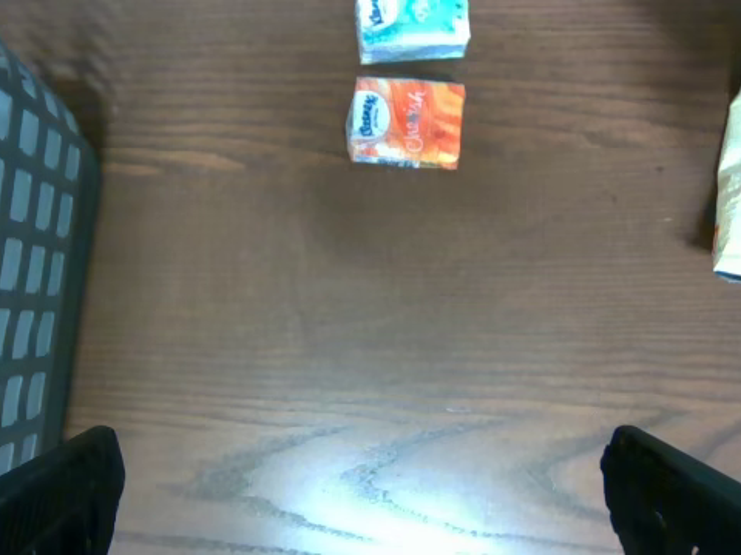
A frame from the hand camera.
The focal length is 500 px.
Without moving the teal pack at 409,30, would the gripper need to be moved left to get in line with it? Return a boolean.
false

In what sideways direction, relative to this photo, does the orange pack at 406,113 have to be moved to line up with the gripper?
left

